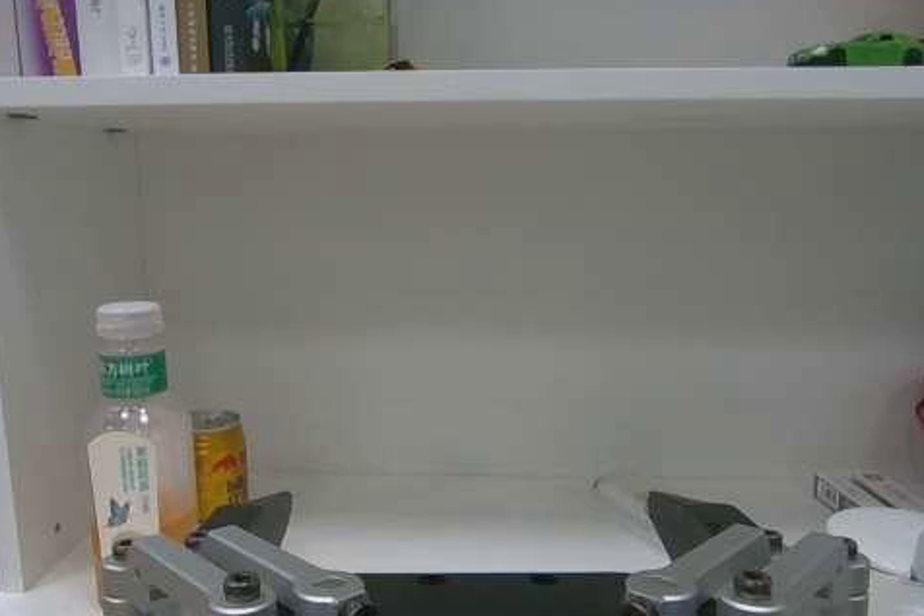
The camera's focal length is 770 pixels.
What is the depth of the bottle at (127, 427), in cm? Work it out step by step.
True size ≈ 5.9 cm
Opposite edges: (90, 430), (186, 423)
Apparent size = √((186 − 90)² + (430 − 423)²) = 96 px
Depth = focal length × true size / apparent size = 770 × 5.9 / 96 = 47.3 cm
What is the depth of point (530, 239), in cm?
70.1
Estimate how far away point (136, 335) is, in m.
0.483
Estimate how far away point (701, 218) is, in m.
0.688
